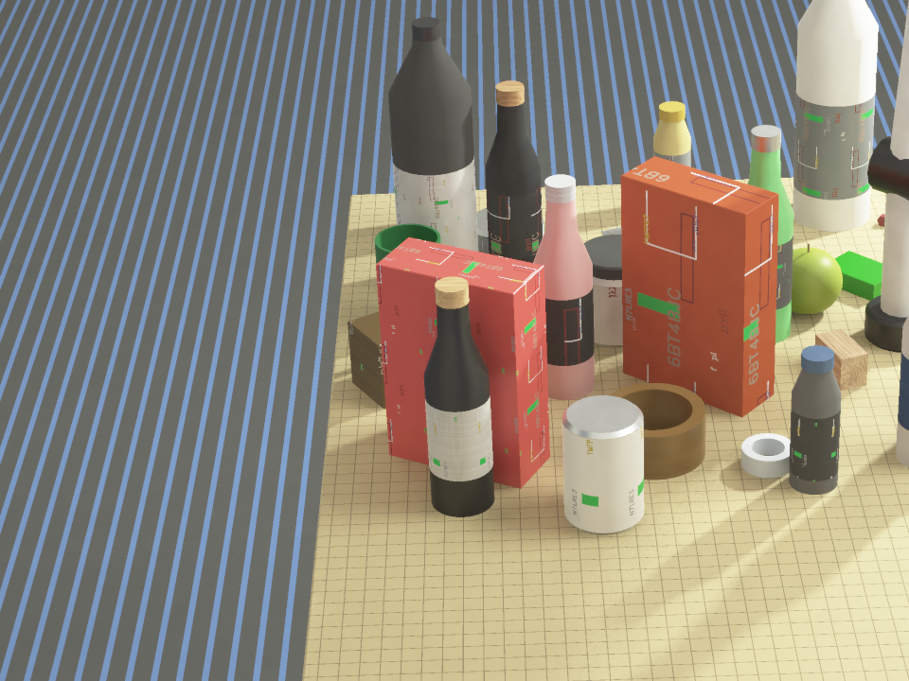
Point (631, 336): more than 3 m from the lens or not? (Y/N)
Answer:
N.
How far off is the box near (496, 338) from whoever took this picture?
Answer:
2.13 m.
closer to camera: point (124, 292) or point (525, 194)?
Answer:
Point (525, 194).
Is the gap between the camera and the bottle near (513, 182) smaller than 1 m? (Y/N)
Answer:
N.
From this vantage point, how far off is point (739, 375)?
Answer:
2.27 m.
What is the distance between point (525, 194) and the bottle near (513, 182), measured point to point?
Answer:
0.02 m.
how far apart the box near (496, 338) and point (739, 375)
Answer:
0.28 m.
What's the 3D distance point (449, 61) to point (124, 292)?
Answer:
1.91 m.
